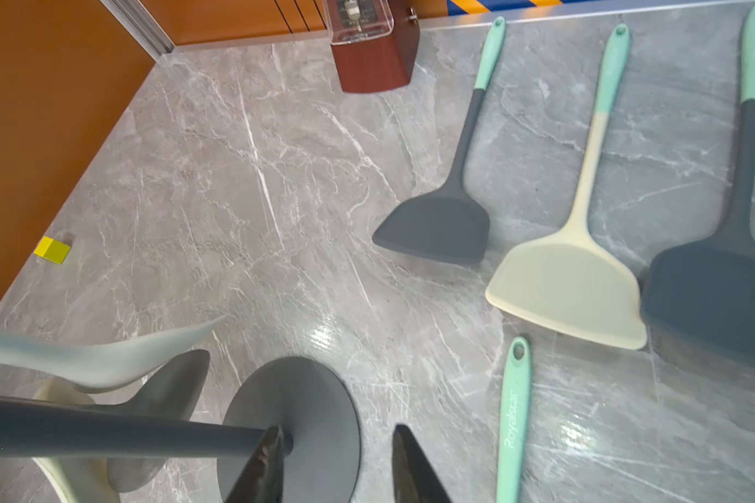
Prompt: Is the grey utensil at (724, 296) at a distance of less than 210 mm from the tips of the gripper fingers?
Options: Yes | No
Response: No

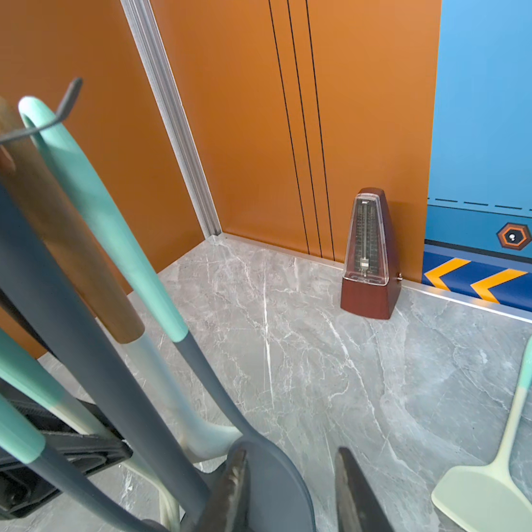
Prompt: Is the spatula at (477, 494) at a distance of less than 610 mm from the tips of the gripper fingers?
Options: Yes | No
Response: Yes

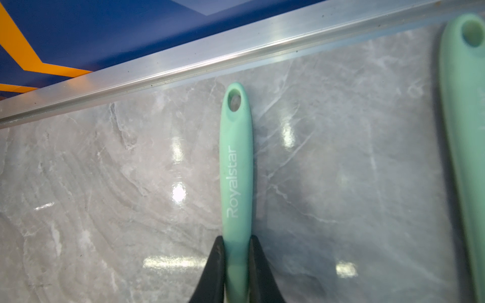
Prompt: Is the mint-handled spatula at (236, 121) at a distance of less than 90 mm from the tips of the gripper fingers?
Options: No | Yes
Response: Yes

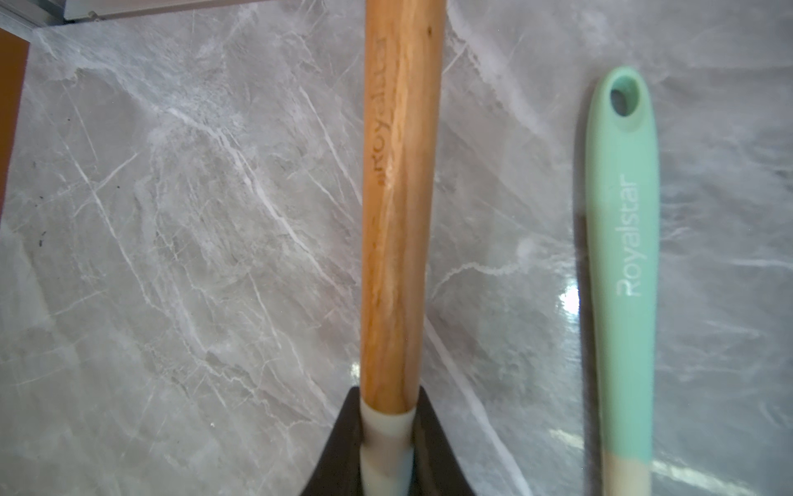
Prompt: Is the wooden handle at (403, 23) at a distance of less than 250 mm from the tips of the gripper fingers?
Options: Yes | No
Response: Yes

